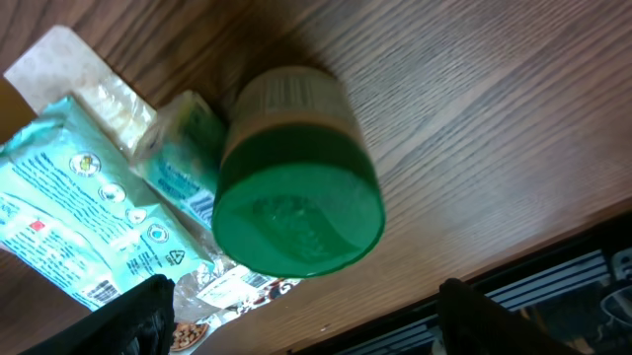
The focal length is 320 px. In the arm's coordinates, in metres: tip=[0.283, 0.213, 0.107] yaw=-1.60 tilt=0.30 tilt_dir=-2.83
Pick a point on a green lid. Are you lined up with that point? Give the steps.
Green lid: at (299, 218)
Where the gripper would land: (304, 217)
Gap right in the image ≈ -0.002 m
Gap up in the image ≈ -0.001 m
Image right, in the arm's axes = (cos(yaw), sin(yaw)) = (cos(-1.60), sin(-1.60)) = (-0.029, -1.000)
Image up, in the arm's axes = (-sin(yaw), cos(yaw)) = (1.000, -0.029)
Move = gap right × image right + gap up × image up = -0.002 × (-0.029, -1.000) + (-0.001) × (1.000, -0.029) = (-0.001, 0.002) m
Goal = tip + move = (0.283, 0.213) + (-0.001, 0.002) = (0.282, 0.215) m
Length of the move = √((-0.001)² + 0.002²) = 0.002 m
Lined up (within 0.02 m)? 0.002 < 0.02, so yes
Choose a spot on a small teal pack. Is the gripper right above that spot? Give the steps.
Small teal pack: at (89, 227)
Where the gripper would land: (304, 217)
Gap right in the image ≈ -0.117 m
Gap up in the image ≈ -0.049 m
Image right, in the arm's axes = (cos(yaw), sin(yaw)) = (cos(-1.60), sin(-1.60)) = (-0.029, -1.000)
Image up, in the arm's axes = (-sin(yaw), cos(yaw)) = (1.000, -0.029)
Move = gap right × image right + gap up × image up = -0.117 × (-0.029, -1.000) + (-0.049) × (1.000, -0.029) = (-0.046, 0.118) m
Goal = tip + move = (0.283, 0.213) + (-0.046, 0.118) = (0.237, 0.331) m
Length of the move = √((-0.046)² + 0.118²) = 0.127 m
Lined up (within 0.02 m)? 0.127 ≥ 0.02, so no
